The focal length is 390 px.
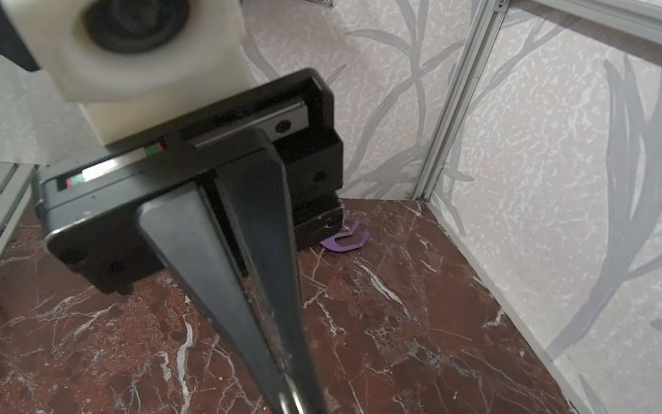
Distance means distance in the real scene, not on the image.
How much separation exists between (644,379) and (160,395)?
55.1cm

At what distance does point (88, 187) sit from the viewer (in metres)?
0.114

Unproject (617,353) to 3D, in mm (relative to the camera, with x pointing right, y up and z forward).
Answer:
(354, -172, 513)

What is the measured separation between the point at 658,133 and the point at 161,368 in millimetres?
617

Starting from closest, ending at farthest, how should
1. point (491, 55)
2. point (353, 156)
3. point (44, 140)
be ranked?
point (44, 140)
point (491, 55)
point (353, 156)

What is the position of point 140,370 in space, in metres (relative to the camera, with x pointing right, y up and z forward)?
(-0.209, -0.168, 0.413)

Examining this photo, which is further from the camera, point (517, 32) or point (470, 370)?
point (517, 32)

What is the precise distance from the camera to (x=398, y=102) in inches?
30.46

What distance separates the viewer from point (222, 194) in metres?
0.115

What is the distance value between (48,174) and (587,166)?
0.620 metres

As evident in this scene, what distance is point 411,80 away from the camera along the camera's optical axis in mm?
756

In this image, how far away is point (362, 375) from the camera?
1.560 feet

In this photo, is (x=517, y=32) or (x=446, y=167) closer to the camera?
(x=517, y=32)

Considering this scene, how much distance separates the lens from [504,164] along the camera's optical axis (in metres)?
0.693

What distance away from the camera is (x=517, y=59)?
67.3 centimetres

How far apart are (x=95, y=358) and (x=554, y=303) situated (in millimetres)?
610

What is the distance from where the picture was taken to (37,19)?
0.191 ft

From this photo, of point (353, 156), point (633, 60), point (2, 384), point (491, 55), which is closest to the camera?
point (2, 384)

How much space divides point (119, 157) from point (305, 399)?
0.089 metres

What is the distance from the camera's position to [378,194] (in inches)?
34.67

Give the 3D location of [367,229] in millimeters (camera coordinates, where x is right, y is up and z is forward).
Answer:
(61, -39, 715)

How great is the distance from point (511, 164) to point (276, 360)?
66.2 cm

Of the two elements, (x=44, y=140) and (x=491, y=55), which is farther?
(x=491, y=55)
